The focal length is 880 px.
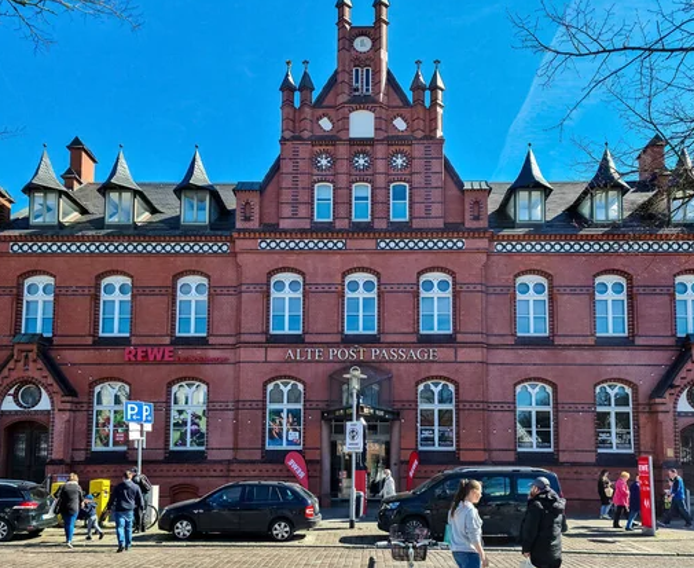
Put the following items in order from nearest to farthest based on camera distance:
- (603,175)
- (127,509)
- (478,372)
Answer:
(603,175), (127,509), (478,372)

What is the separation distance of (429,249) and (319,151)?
5.09 m

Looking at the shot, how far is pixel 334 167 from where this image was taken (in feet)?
98.9

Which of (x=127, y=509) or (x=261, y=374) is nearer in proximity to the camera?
(x=127, y=509)

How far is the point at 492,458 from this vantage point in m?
29.0

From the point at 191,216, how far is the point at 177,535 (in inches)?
521

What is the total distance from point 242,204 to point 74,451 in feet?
32.8

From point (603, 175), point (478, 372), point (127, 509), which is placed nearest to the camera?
point (603, 175)

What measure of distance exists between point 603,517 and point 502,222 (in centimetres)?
1046

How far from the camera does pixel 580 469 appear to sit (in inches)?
1129

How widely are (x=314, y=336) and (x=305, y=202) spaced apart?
179 inches

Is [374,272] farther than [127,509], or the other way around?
[374,272]

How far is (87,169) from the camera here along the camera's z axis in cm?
3730

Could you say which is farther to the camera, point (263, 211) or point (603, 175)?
point (263, 211)

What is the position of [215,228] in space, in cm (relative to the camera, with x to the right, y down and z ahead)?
(-465, -194, 3102)

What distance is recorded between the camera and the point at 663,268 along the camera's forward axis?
2959 centimetres

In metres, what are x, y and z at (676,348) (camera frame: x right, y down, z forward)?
(11.04, 2.16, 29.24)

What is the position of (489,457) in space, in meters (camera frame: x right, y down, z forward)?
(4.72, 5.71, 28.96)

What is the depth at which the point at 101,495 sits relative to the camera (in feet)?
81.6

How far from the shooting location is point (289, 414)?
2934 cm

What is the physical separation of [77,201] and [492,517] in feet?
63.6

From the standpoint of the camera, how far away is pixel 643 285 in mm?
29637

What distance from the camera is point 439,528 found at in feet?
67.7
